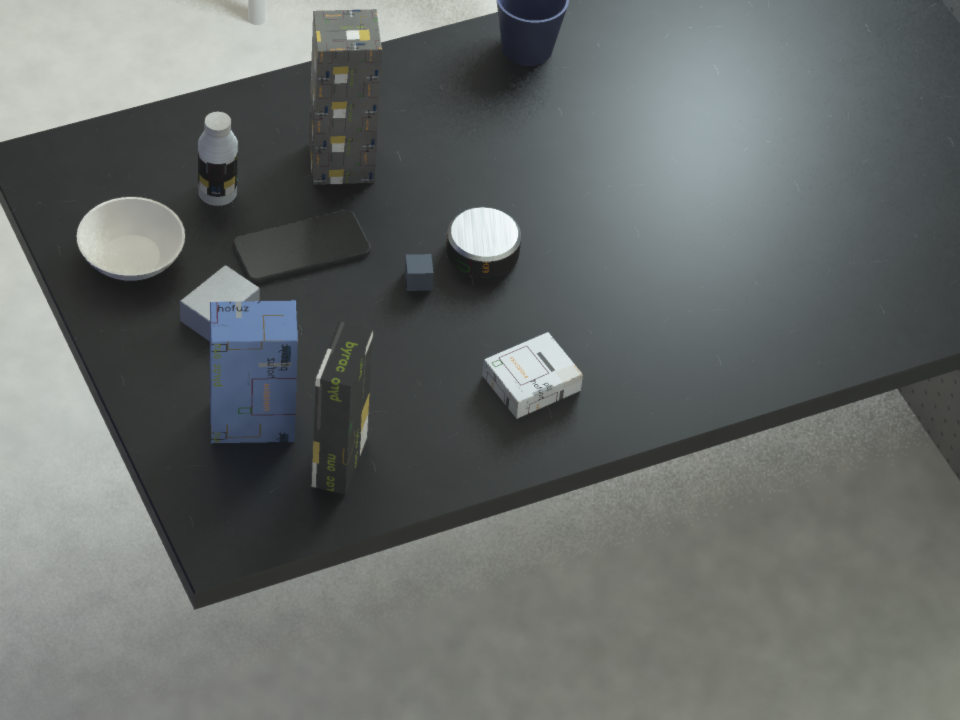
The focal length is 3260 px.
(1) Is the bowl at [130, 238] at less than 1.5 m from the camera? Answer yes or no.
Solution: No
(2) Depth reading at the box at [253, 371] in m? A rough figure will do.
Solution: 3.5
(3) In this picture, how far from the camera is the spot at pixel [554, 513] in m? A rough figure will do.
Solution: 4.4
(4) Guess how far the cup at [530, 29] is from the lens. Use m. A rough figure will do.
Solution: 3.9
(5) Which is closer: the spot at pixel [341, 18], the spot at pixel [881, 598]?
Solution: spot at pixel [341, 18]
